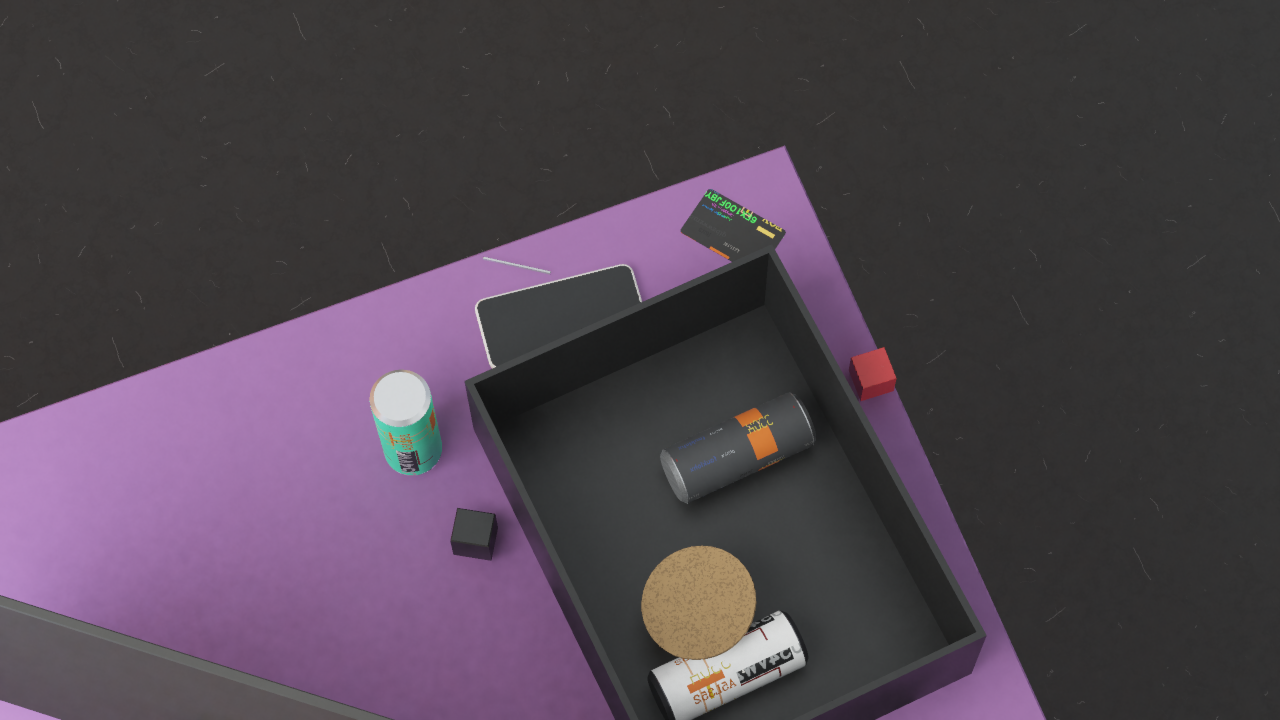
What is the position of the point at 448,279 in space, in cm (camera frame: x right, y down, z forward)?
(-17.9, -7.5, 248.1)

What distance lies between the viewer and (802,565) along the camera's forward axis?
237.0 centimetres

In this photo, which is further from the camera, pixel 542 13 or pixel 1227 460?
pixel 542 13

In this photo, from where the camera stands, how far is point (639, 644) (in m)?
2.34

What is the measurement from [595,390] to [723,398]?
118 mm

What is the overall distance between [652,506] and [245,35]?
145.5cm

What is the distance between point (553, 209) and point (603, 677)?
133.6 cm

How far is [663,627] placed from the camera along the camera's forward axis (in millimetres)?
2300

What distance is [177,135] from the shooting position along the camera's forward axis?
3.56 metres

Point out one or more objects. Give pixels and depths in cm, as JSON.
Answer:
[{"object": "cube", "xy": [872, 374], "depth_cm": 240.7}, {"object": "coaster", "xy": [698, 602], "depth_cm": 230.0}]

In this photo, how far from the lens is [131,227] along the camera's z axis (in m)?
3.50

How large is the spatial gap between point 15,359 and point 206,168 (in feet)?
1.17

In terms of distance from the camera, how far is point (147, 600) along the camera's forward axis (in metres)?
2.37

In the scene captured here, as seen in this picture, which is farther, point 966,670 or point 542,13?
point 542,13

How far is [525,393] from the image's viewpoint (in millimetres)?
2387

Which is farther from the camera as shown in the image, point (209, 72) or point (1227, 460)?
point (209, 72)

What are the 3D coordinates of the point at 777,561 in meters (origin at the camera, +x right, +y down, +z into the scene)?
(0.123, 0.180, 2.371)

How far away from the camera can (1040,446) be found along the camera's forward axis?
3.38 meters
